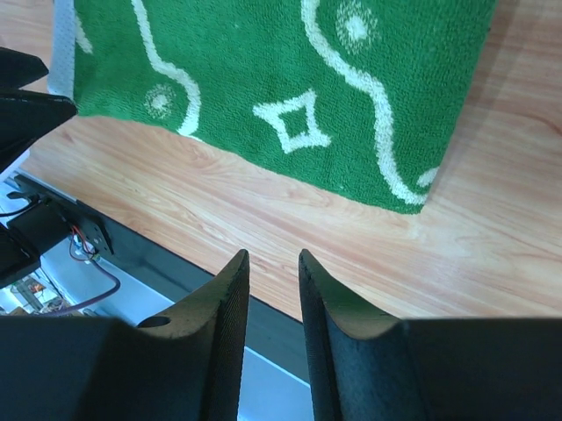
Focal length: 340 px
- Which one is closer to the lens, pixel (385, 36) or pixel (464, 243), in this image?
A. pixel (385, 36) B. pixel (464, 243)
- A.
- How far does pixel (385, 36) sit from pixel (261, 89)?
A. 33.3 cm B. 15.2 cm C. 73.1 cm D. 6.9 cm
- D.
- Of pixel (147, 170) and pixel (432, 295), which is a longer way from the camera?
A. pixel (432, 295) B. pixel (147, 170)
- B.
